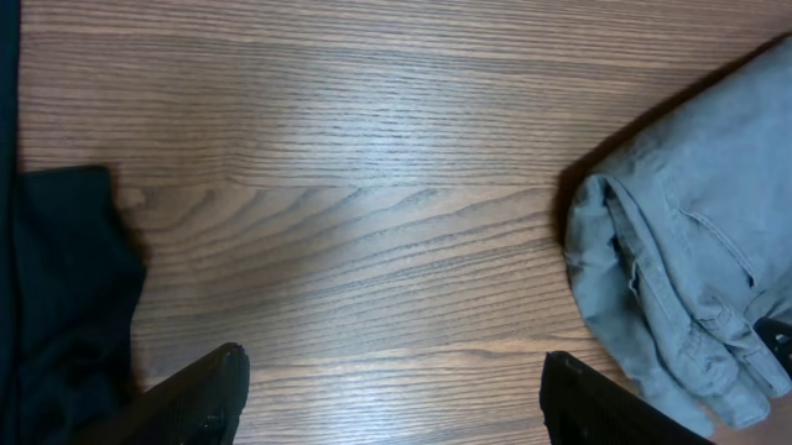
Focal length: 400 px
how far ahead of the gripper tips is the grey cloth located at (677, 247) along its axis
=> roughly 181 millimetres
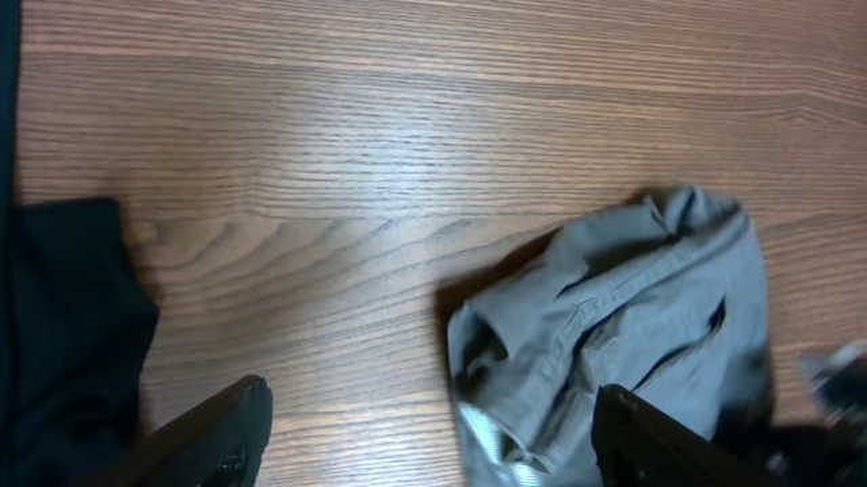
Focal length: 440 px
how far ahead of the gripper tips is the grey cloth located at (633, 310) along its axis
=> roughly 190 millimetres
